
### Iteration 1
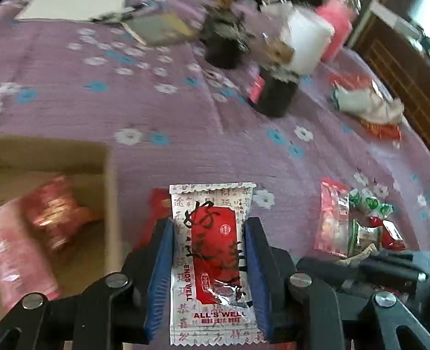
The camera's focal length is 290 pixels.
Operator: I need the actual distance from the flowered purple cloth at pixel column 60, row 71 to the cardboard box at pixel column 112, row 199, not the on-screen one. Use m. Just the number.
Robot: 0.219
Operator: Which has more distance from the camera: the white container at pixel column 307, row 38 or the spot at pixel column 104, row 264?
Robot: white container at pixel column 307, row 38
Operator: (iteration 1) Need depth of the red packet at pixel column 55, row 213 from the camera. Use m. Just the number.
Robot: 0.187
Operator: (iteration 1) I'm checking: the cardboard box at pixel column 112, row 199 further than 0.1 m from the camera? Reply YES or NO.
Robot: YES.

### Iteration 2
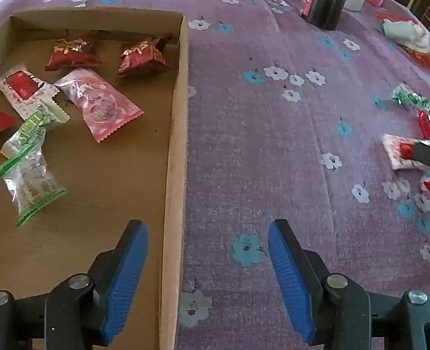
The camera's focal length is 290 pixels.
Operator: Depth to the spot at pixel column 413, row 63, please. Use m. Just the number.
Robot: 0.376
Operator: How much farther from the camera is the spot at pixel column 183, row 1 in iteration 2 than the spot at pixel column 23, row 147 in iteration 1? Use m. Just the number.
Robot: 0.141
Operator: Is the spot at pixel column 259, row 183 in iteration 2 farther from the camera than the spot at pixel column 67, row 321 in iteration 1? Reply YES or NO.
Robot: YES.
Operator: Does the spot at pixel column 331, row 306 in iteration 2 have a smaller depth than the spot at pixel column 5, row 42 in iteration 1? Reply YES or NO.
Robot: YES.
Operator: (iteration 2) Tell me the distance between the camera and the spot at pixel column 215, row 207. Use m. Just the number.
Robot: 0.195
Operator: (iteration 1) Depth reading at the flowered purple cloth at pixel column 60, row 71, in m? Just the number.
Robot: 0.307
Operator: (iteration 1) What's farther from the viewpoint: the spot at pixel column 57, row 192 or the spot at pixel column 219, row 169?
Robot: spot at pixel column 219, row 169
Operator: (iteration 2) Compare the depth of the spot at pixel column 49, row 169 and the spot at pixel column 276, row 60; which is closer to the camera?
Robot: spot at pixel column 49, row 169
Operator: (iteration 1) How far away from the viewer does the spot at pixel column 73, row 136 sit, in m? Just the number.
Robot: 0.259
